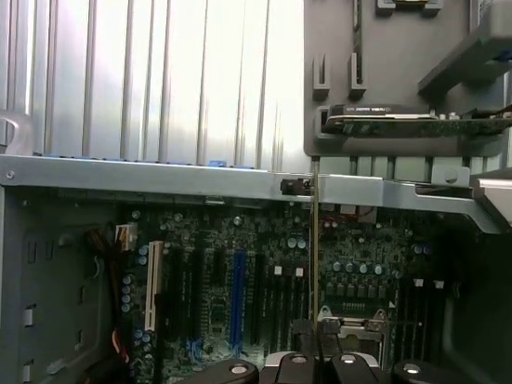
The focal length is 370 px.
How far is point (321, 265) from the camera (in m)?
0.365
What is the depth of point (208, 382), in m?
0.093
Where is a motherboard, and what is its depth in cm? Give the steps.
Pixel: (217, 278)
Endpoints: (121, 301), (442, 285)
Apparent span = sqrt((442 - 121)^2 + (301 - 285)^2) = 321 px
True span: about 31.1 cm
Distance from the camera = focal length * true span / apparent span = 370 * 31.1 / 321 = 35.8 cm
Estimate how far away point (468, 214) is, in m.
0.231
